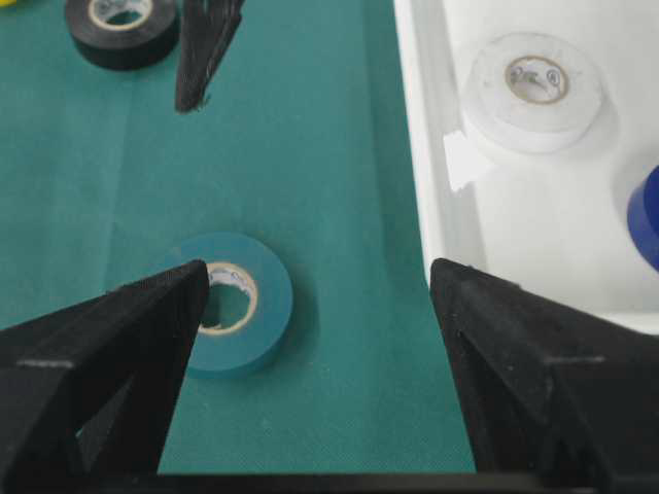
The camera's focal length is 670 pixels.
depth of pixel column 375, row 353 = 32.0 centimeters
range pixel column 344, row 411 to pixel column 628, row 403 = 23.5 centimeters
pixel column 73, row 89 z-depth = 38.0 centimeters
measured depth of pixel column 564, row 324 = 10.5 centimeters
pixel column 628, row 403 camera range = 7.9 centimeters
